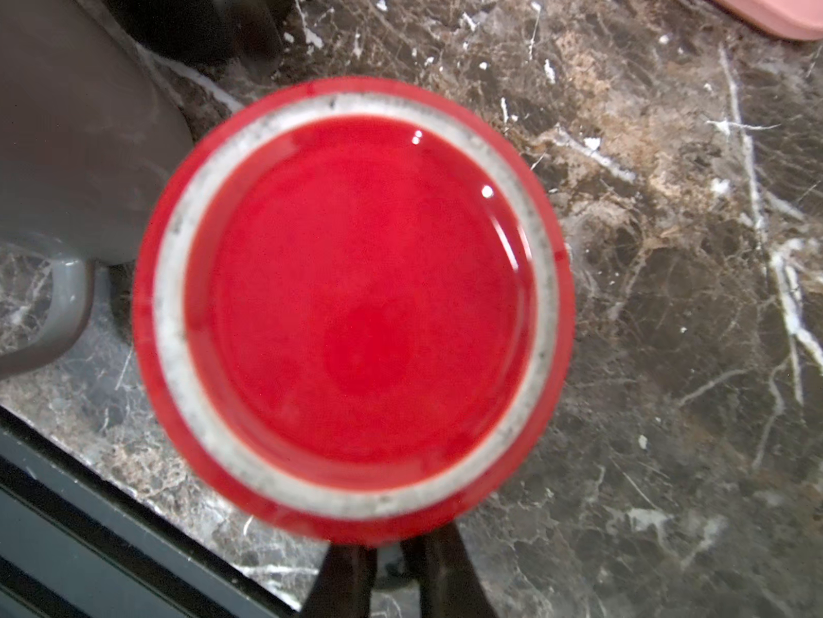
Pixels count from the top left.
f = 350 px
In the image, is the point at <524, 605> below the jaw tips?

Yes.

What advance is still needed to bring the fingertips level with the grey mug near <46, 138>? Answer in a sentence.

Along where the gripper points, the separation between its tips and the grey mug near <46, 138> is 39 mm.

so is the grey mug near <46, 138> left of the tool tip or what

yes

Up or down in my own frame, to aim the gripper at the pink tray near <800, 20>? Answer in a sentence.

In the gripper's own frame, pointing straight at the pink tray near <800, 20> requires the gripper to move up.

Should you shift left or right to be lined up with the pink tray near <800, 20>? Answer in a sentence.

Compared with the jaws, the pink tray near <800, 20> is off to the right.

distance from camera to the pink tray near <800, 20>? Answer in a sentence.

The estimated depth of the pink tray near <800, 20> from the camera is 158 mm.

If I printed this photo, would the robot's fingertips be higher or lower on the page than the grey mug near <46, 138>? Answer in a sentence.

In the photo, the robot's fingertips appear lower than the grey mug near <46, 138>.

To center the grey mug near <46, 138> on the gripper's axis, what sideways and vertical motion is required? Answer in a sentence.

The in-plane displacement from the gripper axis to the grey mug near <46, 138> amounts to 91 mm left and 84 mm up.

